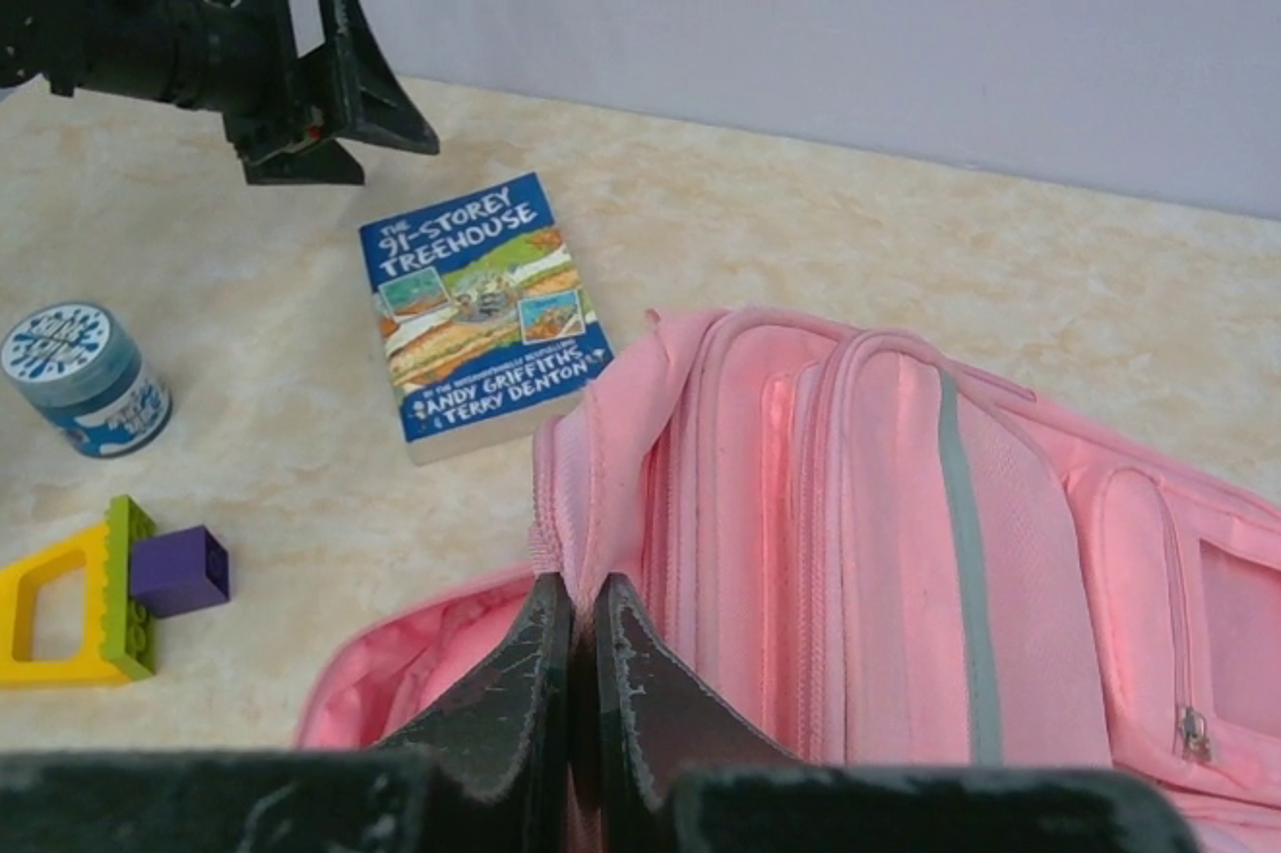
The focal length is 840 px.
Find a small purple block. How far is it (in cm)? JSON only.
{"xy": [179, 561], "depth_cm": 42.8}
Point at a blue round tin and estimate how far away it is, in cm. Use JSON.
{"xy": [70, 359], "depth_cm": 45.7}
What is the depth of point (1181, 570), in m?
0.331
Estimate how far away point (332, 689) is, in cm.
34.7
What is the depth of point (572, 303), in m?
0.527
